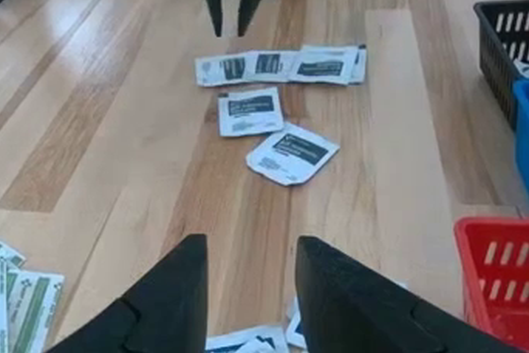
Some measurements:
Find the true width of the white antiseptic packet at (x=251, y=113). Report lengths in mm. 50 mm
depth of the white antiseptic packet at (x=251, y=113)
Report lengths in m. 0.403 m
